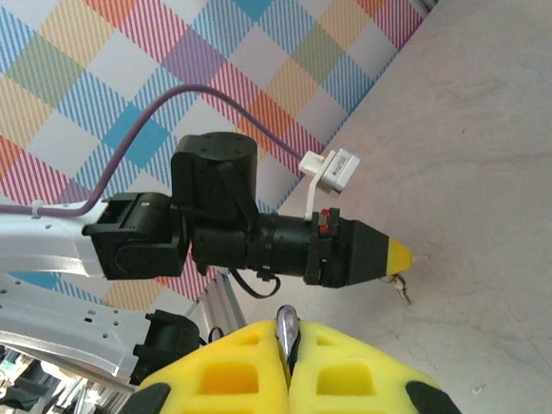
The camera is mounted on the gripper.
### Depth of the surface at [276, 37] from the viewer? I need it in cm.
71.3 centimeters.

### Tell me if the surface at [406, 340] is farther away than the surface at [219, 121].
No.

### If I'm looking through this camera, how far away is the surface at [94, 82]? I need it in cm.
64.5 centimeters.

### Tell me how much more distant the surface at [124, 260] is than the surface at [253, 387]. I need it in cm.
25.2 centimeters.

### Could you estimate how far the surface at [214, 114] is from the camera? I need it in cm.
71.4 centimeters.

